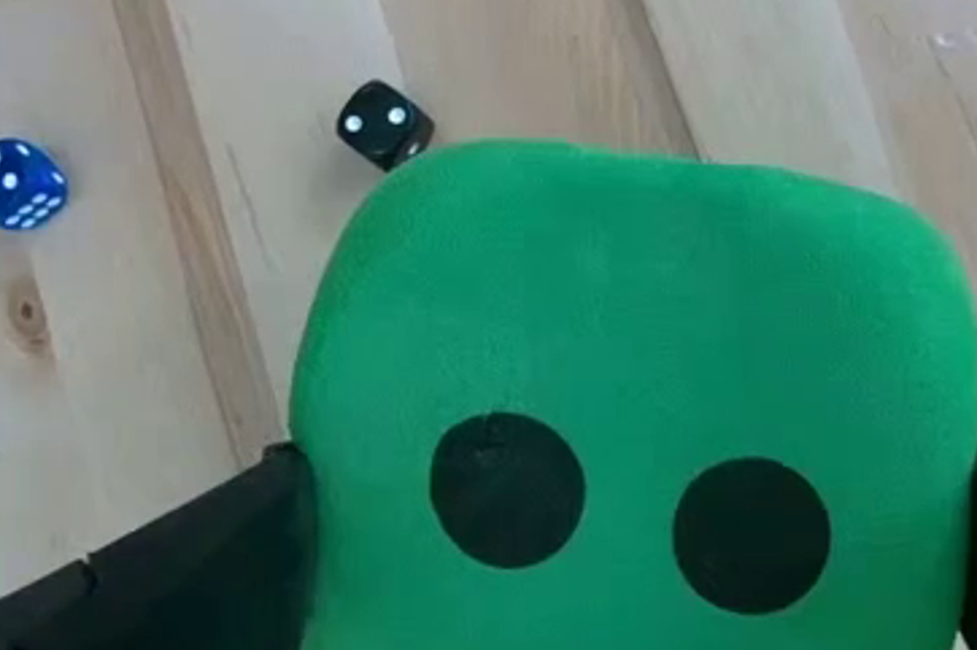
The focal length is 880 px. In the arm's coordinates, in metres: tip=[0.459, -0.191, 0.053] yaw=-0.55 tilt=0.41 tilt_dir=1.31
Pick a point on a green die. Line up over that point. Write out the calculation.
Green die: at (635, 470)
Going straight down, the gripper lands at: (648, 495)
Offset right in the image ≈ -0.001 m
Offset up in the image ≈ 0.005 m
Image right, in the arm's axes = (cos(yaw), sin(yaw)) = (cos(-0.55), sin(-0.55)) = (0.853, -0.523)
Image up, in the arm's axes = (-sin(yaw), cos(yaw)) = (0.523, 0.853)
Move = offset right × image right + offset up × image up = -0.001 × (0.853, -0.523) + 0.005 × (0.523, 0.853) = (0.002, 0.005) m
New position = tip + move = (0.459, -0.191) + (0.002, 0.005) = (0.461, -0.186) m
Length of the move = √(0.002² + 0.005²) = 0.005 m
Lined up before the move (within 0.02 m)? 0.005 < 0.02, so yes
